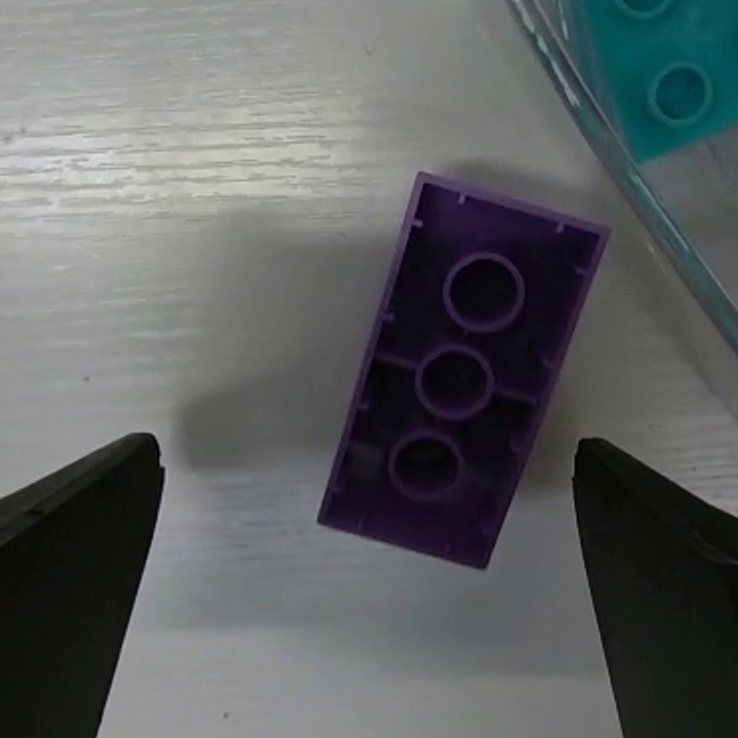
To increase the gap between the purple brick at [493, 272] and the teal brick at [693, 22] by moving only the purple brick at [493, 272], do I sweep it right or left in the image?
left

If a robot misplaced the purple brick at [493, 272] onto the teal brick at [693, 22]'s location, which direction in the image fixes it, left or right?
left

